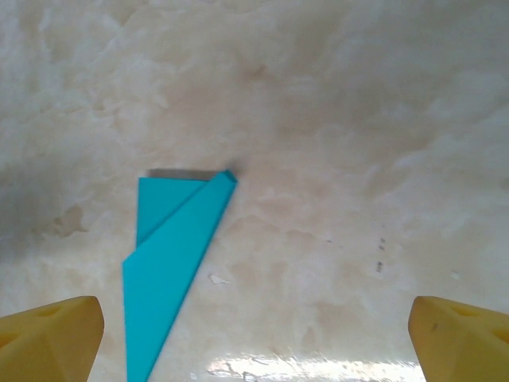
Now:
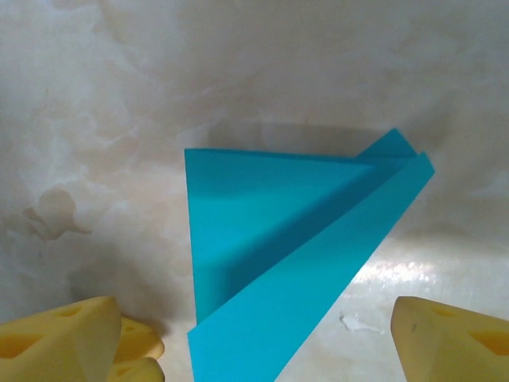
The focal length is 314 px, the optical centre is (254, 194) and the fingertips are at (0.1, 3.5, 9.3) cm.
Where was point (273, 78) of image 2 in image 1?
[180, 147]
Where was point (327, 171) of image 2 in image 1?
[194, 186]
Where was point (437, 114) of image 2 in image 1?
[242, 162]
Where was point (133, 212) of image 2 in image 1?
[111, 217]
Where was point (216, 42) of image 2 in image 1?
[159, 132]
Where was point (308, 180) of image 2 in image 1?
[186, 190]
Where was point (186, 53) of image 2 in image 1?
[147, 137]
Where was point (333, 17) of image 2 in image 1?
[203, 123]
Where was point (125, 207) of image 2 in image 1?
[108, 214]
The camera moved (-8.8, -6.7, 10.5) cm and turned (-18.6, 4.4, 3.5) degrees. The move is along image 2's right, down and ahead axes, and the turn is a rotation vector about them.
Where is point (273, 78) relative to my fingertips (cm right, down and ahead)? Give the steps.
In image 1: (180, 147)
Lens distortion: small
Without the rotation = (180, 147) rotated by (18.6, -4.4, -3.5) degrees = (138, 37)
Parallax in x = 138 − 273 = -135 px
Pixels from centre = 138 − 254 = -116 px
Depth = (focal length × move right − pixels from centre × move ahead) ÷ parallax = (314 × (-8.8) − (-116) × 10.5) ÷ (-135) = (-2763.2 − (-1218)) ÷ (-135) = -1545.2 ÷ (-135) = 11.4 cm
Right of the camera = (x − centre x) × depth ÷ focal length = (273 − 254) × 11.4 ÷ 314 = 0.7 cm
Down from the camera = (y − centre y) × depth ÷ focal length = (78 − 194) × 11.4 ÷ 314 = -4.2 cm
From the fingertips = (right, down, depth) − fingertips = (0.7, -4.2, 11.4) − (0.1, 3.5, 9.3) = (0.6, -7.7, 2.1) cm
Would the fingertips close on that exact spot? no
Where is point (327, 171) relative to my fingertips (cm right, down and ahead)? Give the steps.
In image 1: (194, 186)
Lens distortion: small
Without the rotation = (194, 186) rotated by (18.6, -4.4, -3.5) degrees = (160, 83)
Parallax in x = 160 − 327 = -167 px
Pixels from centre = 160 − 254 = -94 px
Depth = (focal length × move right − pixels from centre × move ahead) ÷ parallax = (314 × (-8.8) − (-94) × 10.5) ÷ (-167) = (-2763.2 − (-987)) ÷ (-167) = -1776.2 ÷ (-167) = 10.6 cm
Right of the camera = (x − centre x) × depth ÷ focal length = (327 − 254) × 10.6 ÷ 314 = 2.5 cm
Down from the camera = (y − centre y) × depth ÷ focal length = (171 − 194) × 10.6 ÷ 314 = -0.8 cm
From the fingertips = (right, down, depth) − fingertips = (2.5, -0.8, 10.6) − (0.1, 3.5, 9.3) = (2.4, -4.3, 1.3) cm
Would the fingertips close on that exact spot? no
